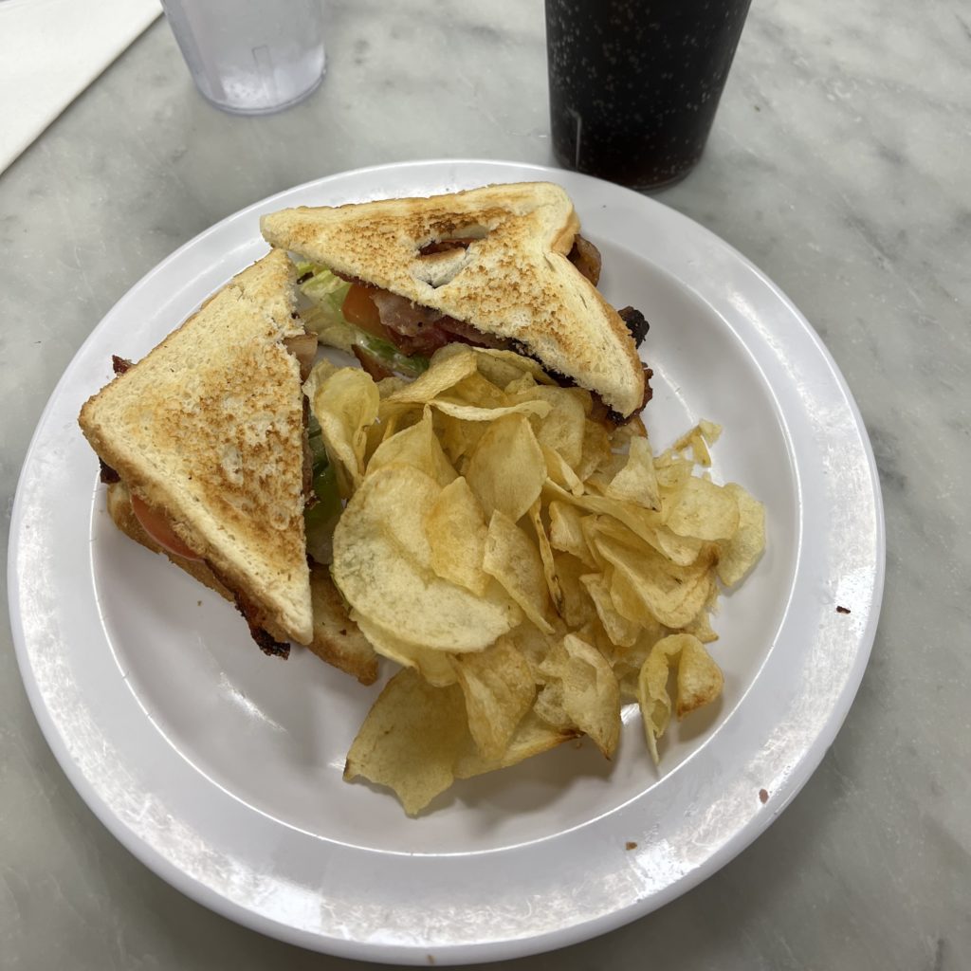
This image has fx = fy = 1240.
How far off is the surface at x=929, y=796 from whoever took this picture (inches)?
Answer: 14.1in.
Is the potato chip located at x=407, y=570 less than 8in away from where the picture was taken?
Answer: No.
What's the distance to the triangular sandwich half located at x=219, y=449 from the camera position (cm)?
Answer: 37.8cm.
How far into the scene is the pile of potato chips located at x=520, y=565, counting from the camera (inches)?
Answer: 13.9in.
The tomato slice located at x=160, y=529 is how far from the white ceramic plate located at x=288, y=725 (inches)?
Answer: 2.8in.
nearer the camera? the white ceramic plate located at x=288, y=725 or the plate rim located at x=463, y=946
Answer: The plate rim.
